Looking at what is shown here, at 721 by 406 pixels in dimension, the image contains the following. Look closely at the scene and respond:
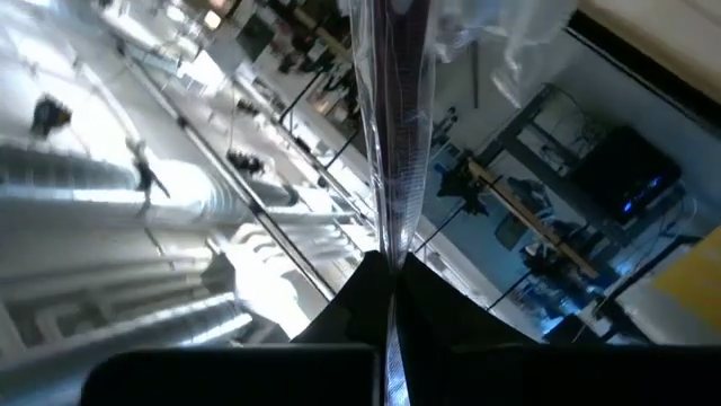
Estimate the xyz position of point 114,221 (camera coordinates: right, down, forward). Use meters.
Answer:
(-1.987, 0.119, 2.887)

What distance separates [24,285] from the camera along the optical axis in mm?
2119

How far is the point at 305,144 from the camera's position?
392.4cm

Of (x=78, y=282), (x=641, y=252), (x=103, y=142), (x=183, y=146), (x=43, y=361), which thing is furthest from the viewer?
(x=183, y=146)

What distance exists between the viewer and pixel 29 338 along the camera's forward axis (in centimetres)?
195.4

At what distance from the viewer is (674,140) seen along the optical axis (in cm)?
206.4

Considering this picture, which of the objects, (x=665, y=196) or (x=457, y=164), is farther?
(x=457, y=164)

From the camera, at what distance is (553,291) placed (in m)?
3.124

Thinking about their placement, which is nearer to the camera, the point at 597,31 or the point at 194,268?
the point at 597,31

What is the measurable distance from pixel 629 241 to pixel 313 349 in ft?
10.830

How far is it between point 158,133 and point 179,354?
4.086m

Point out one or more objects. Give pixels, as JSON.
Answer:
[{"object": "clear wrapper", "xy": [389, 135]}]

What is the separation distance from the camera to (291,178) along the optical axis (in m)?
4.107

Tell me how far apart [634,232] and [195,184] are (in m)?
3.635

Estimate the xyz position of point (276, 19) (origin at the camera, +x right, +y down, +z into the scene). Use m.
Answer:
(-0.896, -1.931, 3.749)

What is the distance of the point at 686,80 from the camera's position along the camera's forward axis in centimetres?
37.3

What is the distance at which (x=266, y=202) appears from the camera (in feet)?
12.236

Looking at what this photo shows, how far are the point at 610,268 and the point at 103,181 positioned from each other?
13.197 feet
